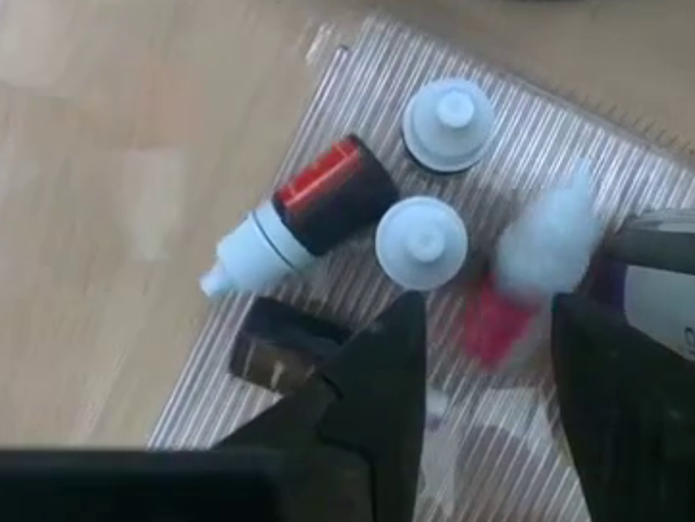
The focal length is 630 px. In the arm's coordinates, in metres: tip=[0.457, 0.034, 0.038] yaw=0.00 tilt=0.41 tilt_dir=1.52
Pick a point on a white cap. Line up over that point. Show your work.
White cap: pixel (422, 230)
Spot straight below the gripper: (454, 311)
Offset right in the image ≈ -0.009 m
Offset up in the image ≈ 0.018 m
Image right, in the arm's axes = (cos(yaw), sin(yaw)) = (cos(0.00), sin(0.00)) = (1.000, 0.000)
Image up, in the arm's axes = (-sin(yaw), cos(yaw)) = (0.000, 1.000)
Move = offset right · image right + offset up · image up = -0.009 · (1.000, 0.000) + 0.018 · (0.000, 1.000) = (-0.009, 0.018) m
Goal = tip + move = (0.457, 0.034) + (-0.009, 0.018) = (0.448, 0.052) m
Length of the move = √((-0.009)² + 0.018²) = 0.02012 m
Lined up before the move (within 0.02 m)? 0.02012 ≥ 0.02, so no
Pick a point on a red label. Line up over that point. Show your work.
Red label: pixel (335, 166)
Spot straight below the gripper: (454, 311)
Offset right in the image ≈ -0.027 m
Offset up in the image ≈ 0.032 m
Image right, in the arm's axes = (cos(yaw), sin(yaw)) = (cos(0.00), sin(0.00)) = (1.000, 0.000)
Image up, in the arm's axes = (-sin(yaw), cos(yaw)) = (0.000, 1.000)
Move = offset right · image right + offset up · image up = -0.027 · (1.000, 0.000) + 0.032 · (0.000, 1.000) = (-0.027, 0.032) m
Goal = tip + move = (0.457, 0.034) + (-0.027, 0.032) = (0.430, 0.066) m
Length of the move = √((-0.027)² + 0.032²) = 0.042 m
Lined up before the move (within 0.02 m)? 0.042 ≥ 0.02, so no
